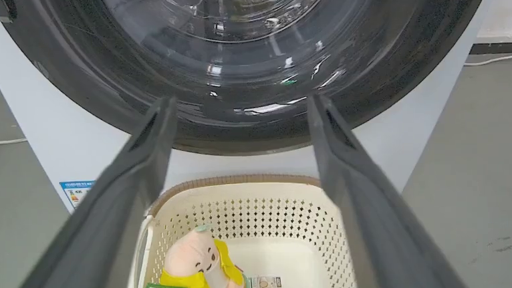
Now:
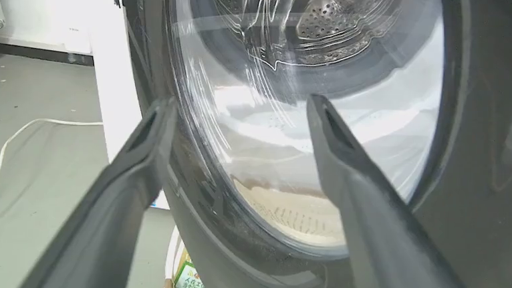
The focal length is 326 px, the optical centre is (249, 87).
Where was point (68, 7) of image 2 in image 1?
out of view
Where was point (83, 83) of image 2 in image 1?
hidden
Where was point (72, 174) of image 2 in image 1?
[22, 198]
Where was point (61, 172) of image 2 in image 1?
[9, 199]
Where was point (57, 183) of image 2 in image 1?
[7, 212]
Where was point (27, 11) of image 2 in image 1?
out of view
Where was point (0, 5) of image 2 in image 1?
out of view
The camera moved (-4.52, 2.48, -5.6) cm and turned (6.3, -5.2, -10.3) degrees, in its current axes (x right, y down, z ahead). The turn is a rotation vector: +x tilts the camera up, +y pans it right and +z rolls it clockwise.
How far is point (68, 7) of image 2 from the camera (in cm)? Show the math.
In image 1: out of view, so can't triangulate
Estimated depth ~ 104.7 cm
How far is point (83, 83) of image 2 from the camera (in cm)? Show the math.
In image 1: hidden, so can't triangulate
Estimated depth ~ 105.2 cm
